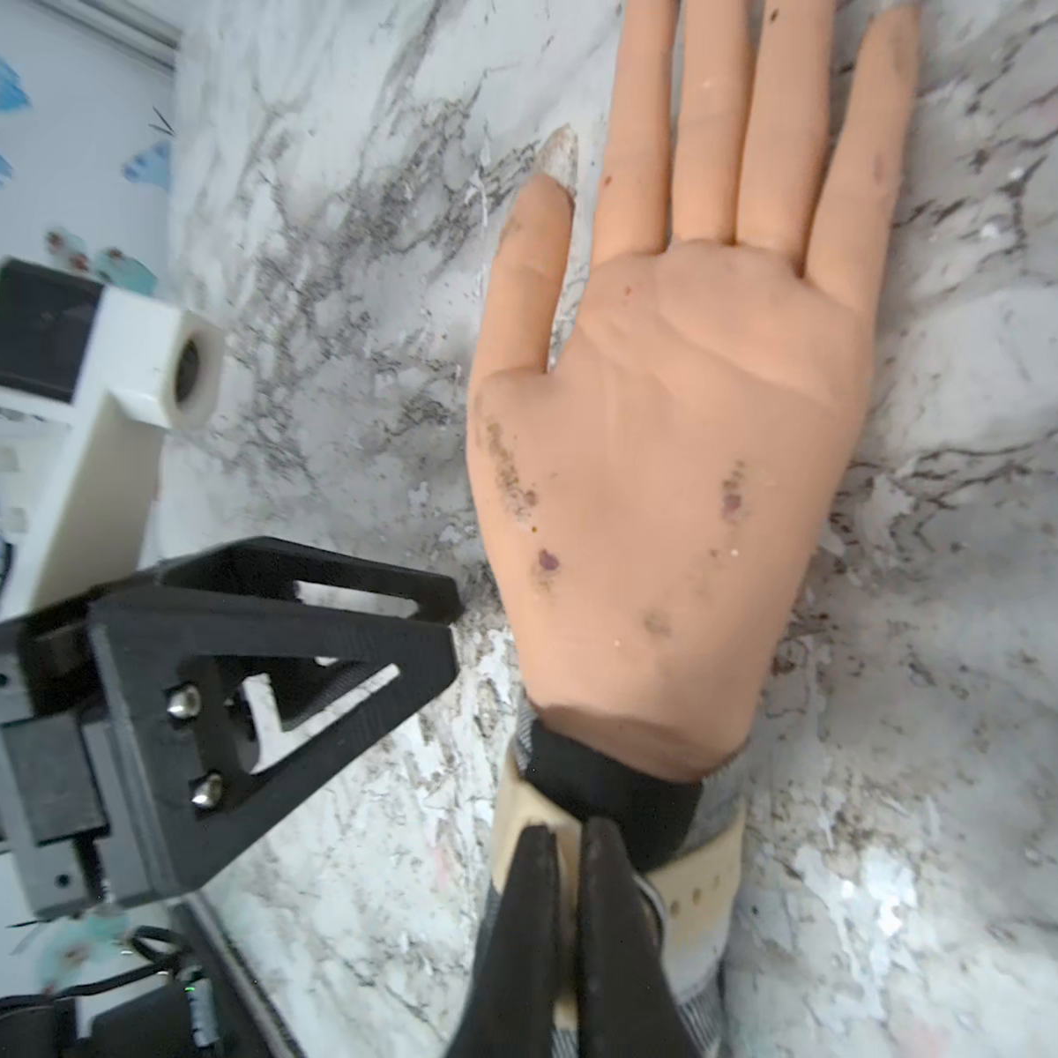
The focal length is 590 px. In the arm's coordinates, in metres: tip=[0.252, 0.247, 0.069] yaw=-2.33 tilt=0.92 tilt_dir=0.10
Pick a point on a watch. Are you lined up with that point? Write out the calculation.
Watch: pixel (700, 880)
Where the gripper would land if lowered vertically: (747, 773)
Error right in the picture ≈ 0.010 m (measured in the arm's xy plane; from this camera angle, the point appears left of the landing spot)
Error up in the picture ≈ -0.007 m
Picture right, in the arm's axes = (cos(yaw), sin(yaw)) = (cos(-2.33), sin(-2.33)) = (-0.688, -0.725)
Picture up, in the arm's axes = (-sin(yaw), cos(yaw)) = (0.725, -0.688)
Move = error right * picture right + error up * picture up = 0.010 * (-0.688, -0.725) + (-0.007) * (0.725, -0.688) = (-0.012, -0.002) m
New position = tip + move = (0.252, 0.247) + (-0.012, -0.002) = (0.240, 0.245) m
Length of the move = sqrt((-0.012)^2 + (-0.002)^2) = 0.012 m
Lined up (within 0.02 m)? 0.012 < 0.02, so yes
